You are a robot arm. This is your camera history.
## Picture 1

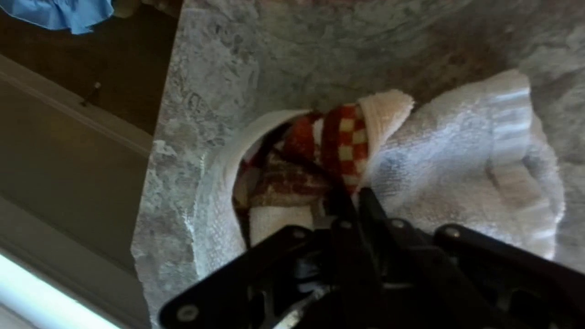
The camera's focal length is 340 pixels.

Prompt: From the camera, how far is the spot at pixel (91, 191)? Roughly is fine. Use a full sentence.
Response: The distance from the camera to the spot at pixel (91, 191) is 62 cm.

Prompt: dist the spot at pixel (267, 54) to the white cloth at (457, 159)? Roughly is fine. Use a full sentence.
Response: The estimated distance from the white cloth at (457, 159) to the spot at pixel (267, 54) is 12 cm.

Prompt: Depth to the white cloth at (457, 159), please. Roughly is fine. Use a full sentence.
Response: By my estimate, the white cloth at (457, 159) is 15 cm from the camera.

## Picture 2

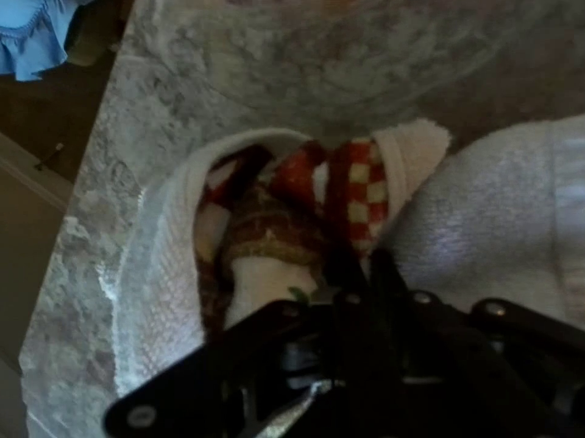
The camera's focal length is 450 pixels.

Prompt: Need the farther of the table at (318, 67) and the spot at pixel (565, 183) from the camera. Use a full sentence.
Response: Of the table at (318, 67) and the spot at pixel (565, 183), the more distant from the viewpoint is the table at (318, 67).

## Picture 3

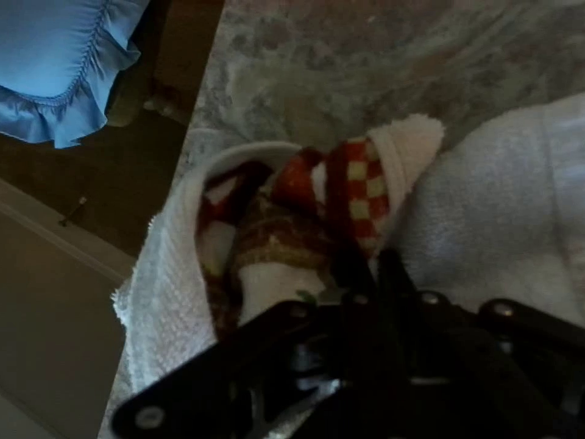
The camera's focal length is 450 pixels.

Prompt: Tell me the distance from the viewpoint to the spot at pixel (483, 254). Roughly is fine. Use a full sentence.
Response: The spot at pixel (483, 254) has a depth from the camera of 14 cm.

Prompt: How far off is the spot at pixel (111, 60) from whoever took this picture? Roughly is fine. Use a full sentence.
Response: The distance from the camera to the spot at pixel (111, 60) comes out to 35 cm.

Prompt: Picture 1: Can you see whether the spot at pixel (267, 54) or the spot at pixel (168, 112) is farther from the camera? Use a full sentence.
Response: Of the spot at pixel (267, 54) and the spot at pixel (168, 112), the one sitting further away is the spot at pixel (168, 112).

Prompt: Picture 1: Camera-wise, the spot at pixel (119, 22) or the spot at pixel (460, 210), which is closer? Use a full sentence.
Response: Of the spot at pixel (119, 22) and the spot at pixel (460, 210), nearest the camera position is the spot at pixel (460, 210).

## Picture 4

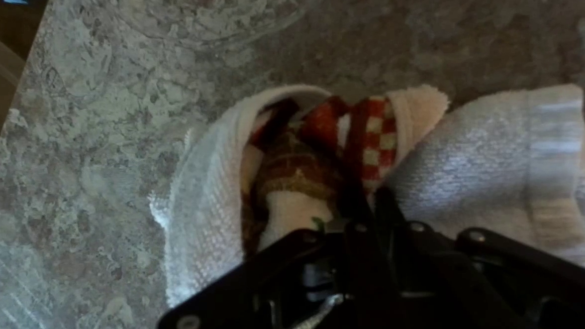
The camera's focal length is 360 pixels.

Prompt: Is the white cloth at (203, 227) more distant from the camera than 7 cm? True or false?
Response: true

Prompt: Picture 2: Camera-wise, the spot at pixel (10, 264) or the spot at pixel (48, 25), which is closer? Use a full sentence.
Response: The nearer to the camera, of the spot at pixel (10, 264) and the spot at pixel (48, 25), is the spot at pixel (48, 25).

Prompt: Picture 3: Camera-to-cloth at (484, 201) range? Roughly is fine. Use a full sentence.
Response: The distance from the camera to the cloth at (484, 201) comes out to 14 cm.

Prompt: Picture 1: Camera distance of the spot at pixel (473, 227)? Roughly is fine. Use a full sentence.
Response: The spot at pixel (473, 227) sits 14 cm from the camera.

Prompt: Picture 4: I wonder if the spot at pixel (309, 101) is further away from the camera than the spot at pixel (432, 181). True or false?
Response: true

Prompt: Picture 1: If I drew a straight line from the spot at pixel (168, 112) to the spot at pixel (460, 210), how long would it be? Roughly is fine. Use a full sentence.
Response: Measured in 3D, the distance from the spot at pixel (168, 112) to the spot at pixel (460, 210) is 19 cm.

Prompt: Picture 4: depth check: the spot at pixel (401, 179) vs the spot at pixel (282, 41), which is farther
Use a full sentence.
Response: Between the spot at pixel (282, 41) and the spot at pixel (401, 179), the one that lies farther from the camera is the spot at pixel (282, 41).

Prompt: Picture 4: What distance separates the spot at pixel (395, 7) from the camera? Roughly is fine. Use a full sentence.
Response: Relative to the camera, the spot at pixel (395, 7) sits at a depth of 16 cm.

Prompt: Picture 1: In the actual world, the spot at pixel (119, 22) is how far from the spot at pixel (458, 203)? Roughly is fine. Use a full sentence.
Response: As the crow flies, the spot at pixel (119, 22) to the spot at pixel (458, 203) is 93 cm.

